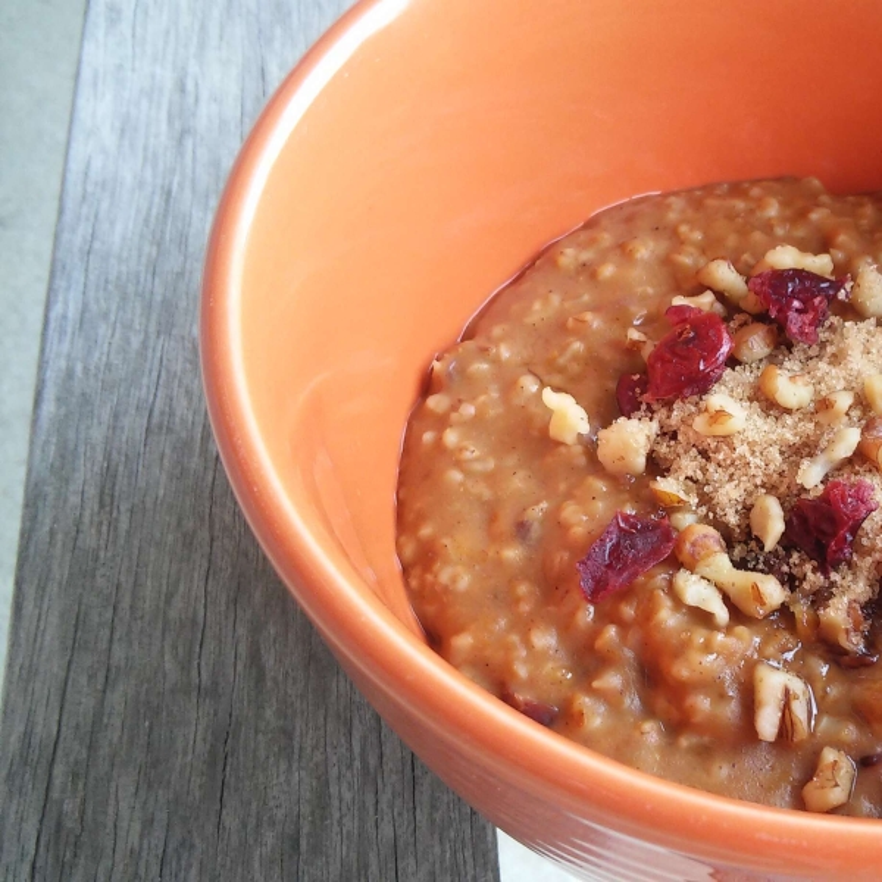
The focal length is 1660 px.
I'd like the distance from the camera to the chopped walnut at [725, 574].
[a] 44cm
[b] 12cm
[c] 23cm
[c] 23cm

If I drew a straight line from the walnut piece at [829, 781] to the dried cranberry at [624, 553], how long would it be?
4cm.

